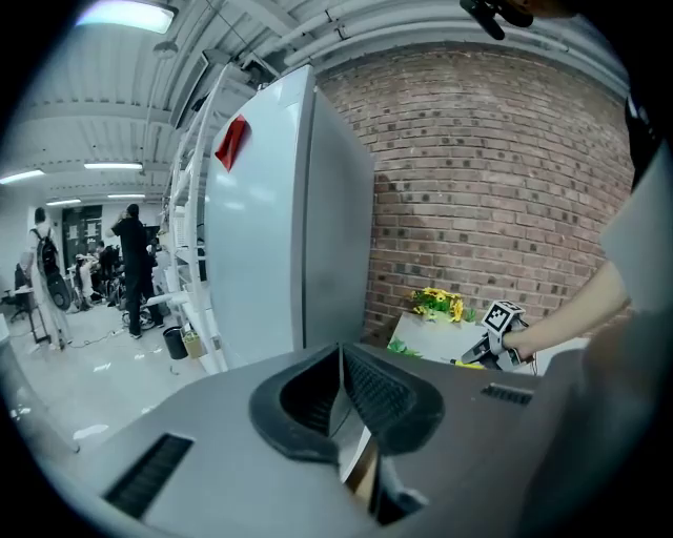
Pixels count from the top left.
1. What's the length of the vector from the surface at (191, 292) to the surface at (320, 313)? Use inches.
23.1 in
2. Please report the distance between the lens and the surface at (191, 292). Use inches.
21.2 in
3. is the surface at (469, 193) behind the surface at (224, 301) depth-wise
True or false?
true
